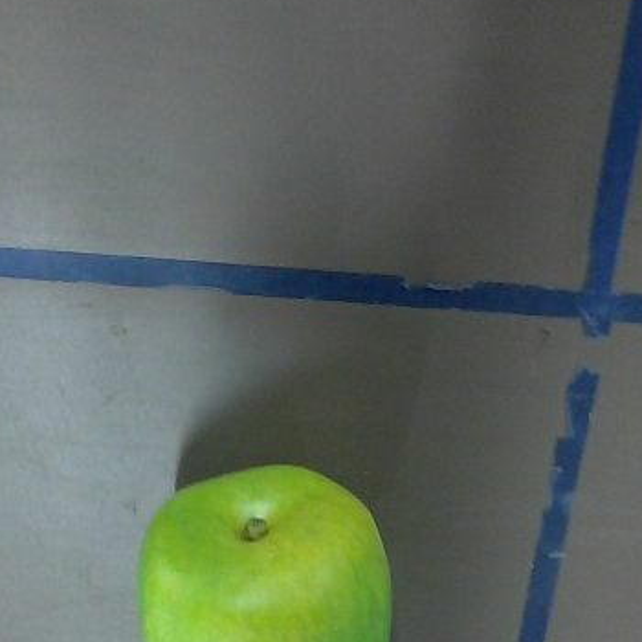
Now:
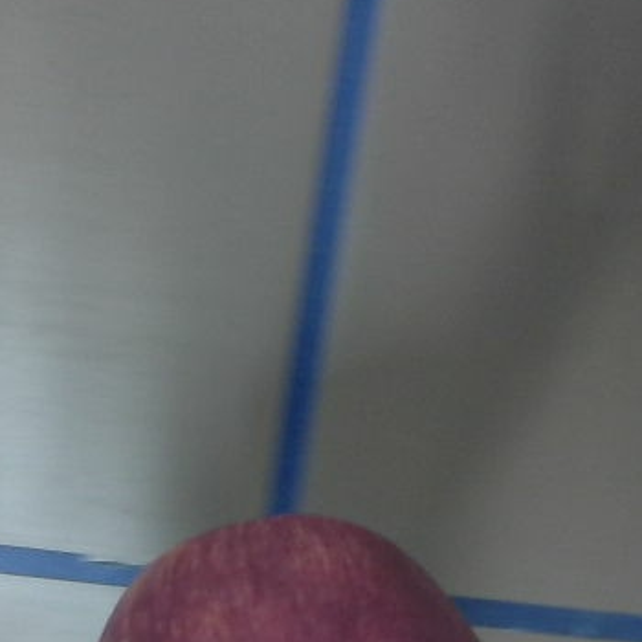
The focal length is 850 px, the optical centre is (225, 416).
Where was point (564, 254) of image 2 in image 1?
out of view
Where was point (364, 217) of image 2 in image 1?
out of view
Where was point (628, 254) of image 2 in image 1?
out of view
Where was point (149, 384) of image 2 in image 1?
[481, 84]
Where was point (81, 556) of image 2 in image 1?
[393, 280]
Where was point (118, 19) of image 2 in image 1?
out of view
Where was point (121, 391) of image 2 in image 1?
[450, 94]
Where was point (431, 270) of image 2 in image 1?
out of view
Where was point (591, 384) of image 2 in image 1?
out of view
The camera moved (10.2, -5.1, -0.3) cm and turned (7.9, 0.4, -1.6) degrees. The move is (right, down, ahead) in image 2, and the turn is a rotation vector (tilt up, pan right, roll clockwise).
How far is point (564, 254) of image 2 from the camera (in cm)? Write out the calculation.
Match in image 1: out of view, so can't triangulate
Estimated depth: about 25.6 cm
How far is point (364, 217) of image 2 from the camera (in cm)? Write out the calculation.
Match in image 1: out of view, so can't triangulate
Estimated depth: about 25.7 cm
